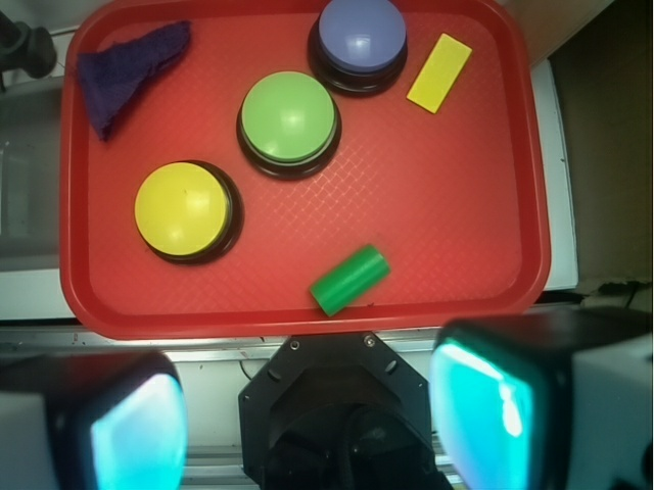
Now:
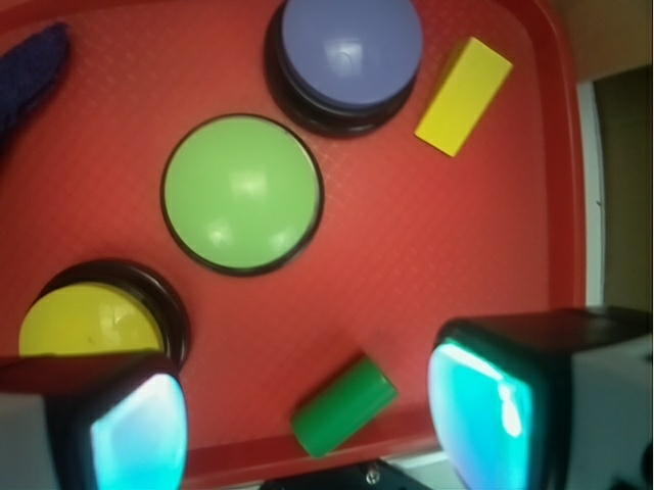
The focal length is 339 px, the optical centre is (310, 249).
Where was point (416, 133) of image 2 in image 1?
[407, 96]
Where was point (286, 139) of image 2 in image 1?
[318, 84]
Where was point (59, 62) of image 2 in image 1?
[184, 43]
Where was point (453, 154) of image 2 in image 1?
[434, 111]
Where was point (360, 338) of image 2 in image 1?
[364, 236]
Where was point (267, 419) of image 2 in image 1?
[291, 291]
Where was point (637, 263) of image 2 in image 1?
[595, 199]
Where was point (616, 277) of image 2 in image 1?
[582, 216]
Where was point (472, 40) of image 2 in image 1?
[443, 35]
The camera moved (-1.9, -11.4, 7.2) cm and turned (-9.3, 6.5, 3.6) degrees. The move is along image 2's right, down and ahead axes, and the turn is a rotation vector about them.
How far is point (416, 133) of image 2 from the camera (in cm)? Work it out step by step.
In image 1: (407, 96)
Lens distortion: small
Corrected for the turn = (407, 96) rotated by (9.3, -6.5, -3.6) degrees = (361, 24)
Disparity in y = 24 - 133 = -109 px
Pixels from centre = 24 - 249 = -225 px
Depth = (focal length × move down - pixels from centre × move ahead) / disparity = (339 × (-11.4) - (-225) × 7.2) / (-109) = (-3864.6 - (-1620)) / (-109) = -2244.6 / (-109) = 20.6 cm
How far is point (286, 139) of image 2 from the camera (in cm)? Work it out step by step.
In image 1: (318, 84)
Lens distortion: small
Corrected for the turn = (318, 84) rotated by (9.3, -6.5, -3.6) degrees = (265, 9)
Disparity in y = 9 - 139 = -130 px
Pixels from centre = 9 - 249 = -240 px
Depth = (focal length × move down - pixels from centre × move ahead) / disparity = (339 × (-11.4) - (-240) × 7.2) / (-130) = (-3864.6 - (-1728)) / (-130) = -2136.6 / (-130) = 16.4 cm
